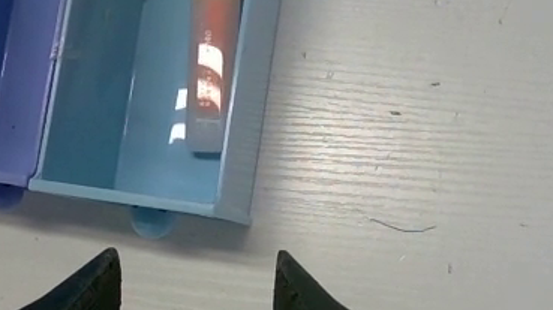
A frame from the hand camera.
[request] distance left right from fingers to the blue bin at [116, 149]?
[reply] 4.6 cm to the left
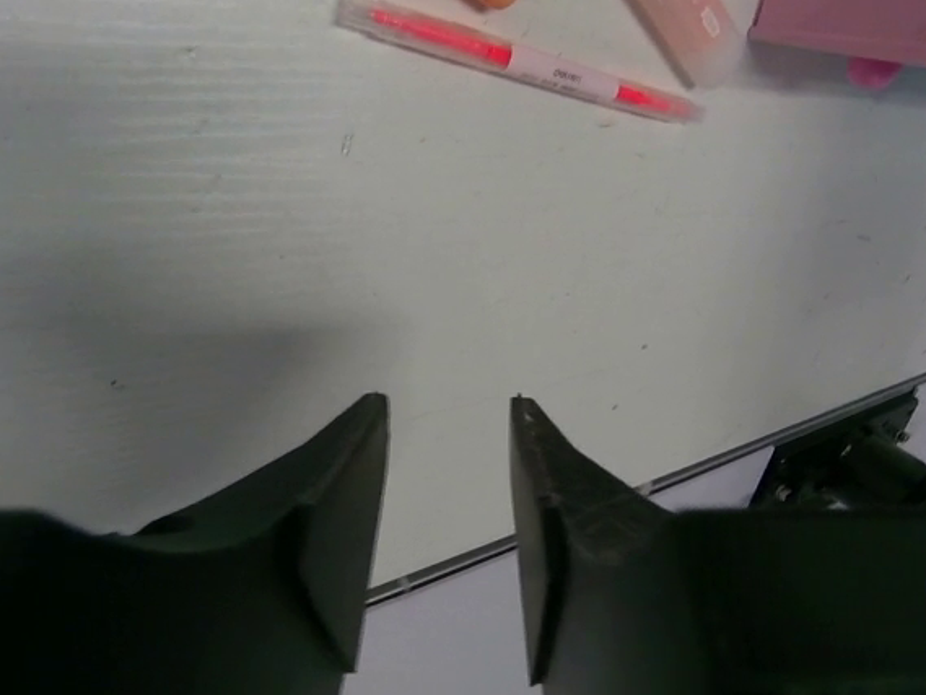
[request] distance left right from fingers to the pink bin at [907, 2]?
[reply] 14.8 cm to the right
